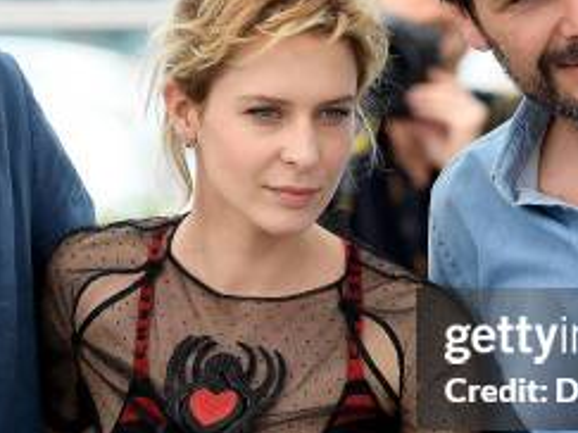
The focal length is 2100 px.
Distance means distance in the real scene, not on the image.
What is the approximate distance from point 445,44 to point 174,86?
2.18 meters

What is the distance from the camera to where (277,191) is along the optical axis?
2340mm

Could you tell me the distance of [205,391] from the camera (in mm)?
2345

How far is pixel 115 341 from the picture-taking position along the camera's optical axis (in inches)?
95.5

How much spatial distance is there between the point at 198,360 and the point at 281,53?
0.36m

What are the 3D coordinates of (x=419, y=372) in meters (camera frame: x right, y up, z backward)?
(0.15, -0.17, -2.33)

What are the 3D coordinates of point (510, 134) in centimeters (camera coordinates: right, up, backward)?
(25, 9, -239)

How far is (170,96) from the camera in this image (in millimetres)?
2461

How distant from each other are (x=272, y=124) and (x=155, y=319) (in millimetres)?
271

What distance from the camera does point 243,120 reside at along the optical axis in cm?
235

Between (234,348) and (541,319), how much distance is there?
346 mm

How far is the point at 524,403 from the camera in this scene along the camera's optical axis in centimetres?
233

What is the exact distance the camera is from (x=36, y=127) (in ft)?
8.72

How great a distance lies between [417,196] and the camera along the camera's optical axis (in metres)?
4.27

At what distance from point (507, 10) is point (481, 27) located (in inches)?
2.5

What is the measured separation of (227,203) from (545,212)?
1.22 ft

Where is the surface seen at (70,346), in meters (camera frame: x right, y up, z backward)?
(-0.26, -0.16, -2.51)

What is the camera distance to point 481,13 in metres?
2.32
